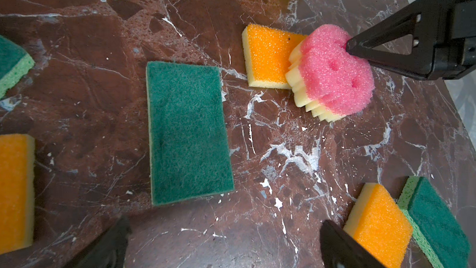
If the arm was aimed at the round pink smiley sponge @ (334, 77) but stopped at the green-topped sponge @ (189, 132), on which side of its target did it miss, left or right?
left
Rotate the picture so its right edge becomes the top. Is the green-topped sponge @ (189, 132) now below or above the round pink smiley sponge @ (334, 77)?
below
